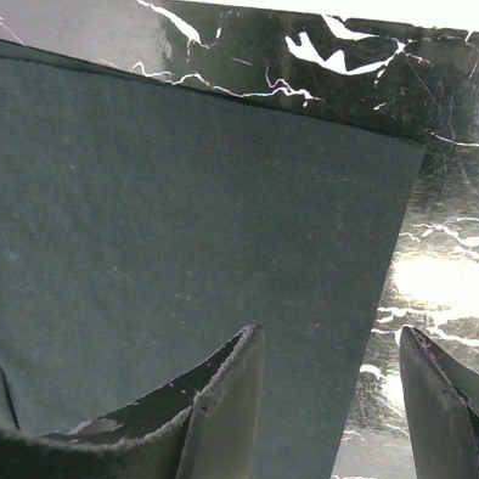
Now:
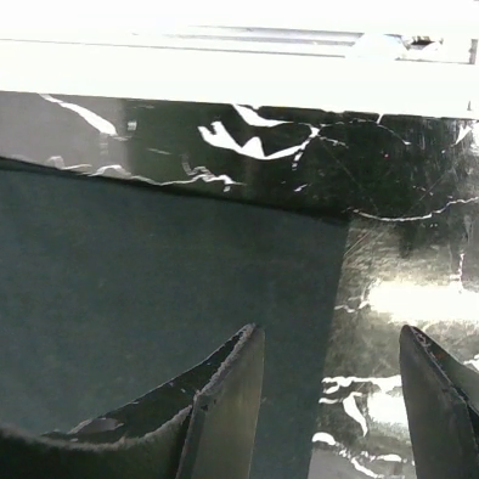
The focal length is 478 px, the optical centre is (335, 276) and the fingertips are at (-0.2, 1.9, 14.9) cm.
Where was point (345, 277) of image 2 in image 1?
[413, 202]
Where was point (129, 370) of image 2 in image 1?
[188, 287]
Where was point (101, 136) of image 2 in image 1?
[188, 43]
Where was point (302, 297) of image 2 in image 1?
[368, 219]
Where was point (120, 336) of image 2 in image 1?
[183, 251]
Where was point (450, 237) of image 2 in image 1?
out of view
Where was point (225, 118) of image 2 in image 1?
[312, 29]
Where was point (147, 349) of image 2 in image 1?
[208, 266]
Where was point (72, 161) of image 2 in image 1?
[155, 67]
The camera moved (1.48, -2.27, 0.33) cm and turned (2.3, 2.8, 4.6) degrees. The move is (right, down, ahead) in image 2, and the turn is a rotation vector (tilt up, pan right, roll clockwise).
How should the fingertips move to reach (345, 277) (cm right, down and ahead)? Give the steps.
Same point in image 1: (413, 202)
Lens distortion: small
Without the rotation = (413, 202) rotated by (-2.3, -2.8, -4.6) degrees = (384, 217)
Disparity in y = 217 - 277 = -60 px
Pixels from centre = 217 - 276 = -59 px
Depth = (focal length * move down - pixels from centre * move ahead) / disparity = (478 * (-2.27) - (-59) * 0.33) / (-60) = (-1085.06 - (-19.47)) / (-60) = -1065.59 / (-60) = 17.8 cm
Right of the camera = (x - centre x) * depth / focal length = (345 - 335) * 17.8 / 478 = 0.4 cm
Down from the camera = (y - centre y) * depth / focal length = (277 - 276) * 17.8 / 478 = 0.0 cm
Offset = (right, down, depth) - fingertips = (0.4, 0.0, 17.8) - (-0.2, 1.9, 14.9) = (0.6, -1.9, 2.9) cm
Between the fingers? no
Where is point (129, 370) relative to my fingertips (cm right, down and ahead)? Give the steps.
Same point in image 1: (188, 287)
Lens distortion: small
Without the rotation = (188, 287) rotated by (-2.3, -2.8, -4.6) degrees = (164, 319)
Disparity in y = 319 - 370 = -51 px
Pixels from centre = 319 - 276 = 43 px
Depth = (focal length * move down - pixels from centre * move ahead) / disparity = (478 * (-2.27) - 43 * 0.33) / (-51) = (-1085.06 - 14.19) / (-51) = -1099.25 / (-51) = 21.6 cm
Right of the camera = (x - centre x) * depth / focal length = (129 - 335) * 21.6 / 478 = -9.3 cm
Down from the camera = (y - centre y) * depth / focal length = (370 - 276) * 21.6 / 478 = 4.2 cm
Offset = (right, down, depth) - fingertips = (-9.3, 4.2, 21.6) - (-0.2, 1.9, 14.9) = (-9.1, 2.3, 6.7) cm
Between the fingers? no
